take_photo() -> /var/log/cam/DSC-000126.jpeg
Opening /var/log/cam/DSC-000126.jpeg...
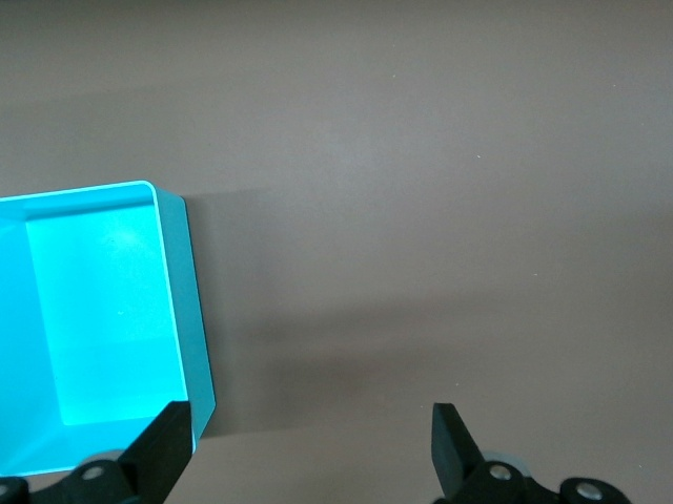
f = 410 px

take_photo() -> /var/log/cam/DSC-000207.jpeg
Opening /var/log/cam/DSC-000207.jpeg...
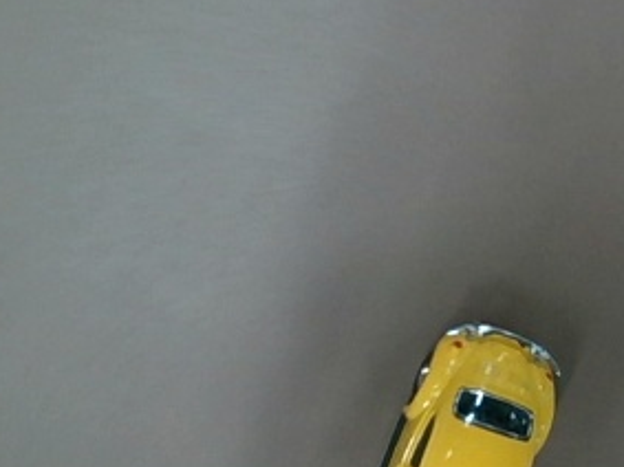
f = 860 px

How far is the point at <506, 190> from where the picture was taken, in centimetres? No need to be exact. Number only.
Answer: 28
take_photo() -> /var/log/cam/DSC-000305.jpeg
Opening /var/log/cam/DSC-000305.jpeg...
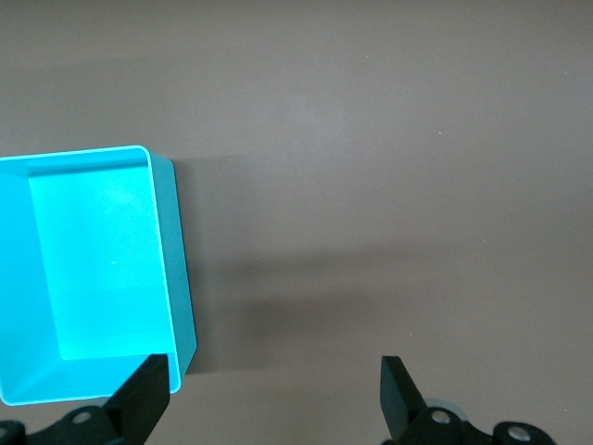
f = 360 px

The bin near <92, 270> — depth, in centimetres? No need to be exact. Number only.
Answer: 55
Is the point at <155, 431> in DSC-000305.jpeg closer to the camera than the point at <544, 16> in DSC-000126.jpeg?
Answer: no
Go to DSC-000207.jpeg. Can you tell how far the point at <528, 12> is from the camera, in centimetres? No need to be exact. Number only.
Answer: 28
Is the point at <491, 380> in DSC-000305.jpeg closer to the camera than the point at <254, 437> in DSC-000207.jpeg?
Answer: no
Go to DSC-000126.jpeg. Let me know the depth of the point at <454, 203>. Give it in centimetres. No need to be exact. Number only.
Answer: 54
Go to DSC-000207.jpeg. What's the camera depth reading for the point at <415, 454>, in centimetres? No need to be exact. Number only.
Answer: 26
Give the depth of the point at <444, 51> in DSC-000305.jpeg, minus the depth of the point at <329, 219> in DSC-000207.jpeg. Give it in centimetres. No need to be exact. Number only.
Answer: 22
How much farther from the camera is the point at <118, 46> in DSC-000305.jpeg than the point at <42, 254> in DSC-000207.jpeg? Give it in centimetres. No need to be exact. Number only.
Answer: 22
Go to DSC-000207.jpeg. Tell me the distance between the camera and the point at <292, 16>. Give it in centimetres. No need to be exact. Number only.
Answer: 28
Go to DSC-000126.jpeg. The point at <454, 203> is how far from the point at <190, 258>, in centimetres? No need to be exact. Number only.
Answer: 35
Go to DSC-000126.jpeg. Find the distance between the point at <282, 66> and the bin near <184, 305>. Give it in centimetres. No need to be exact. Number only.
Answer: 33
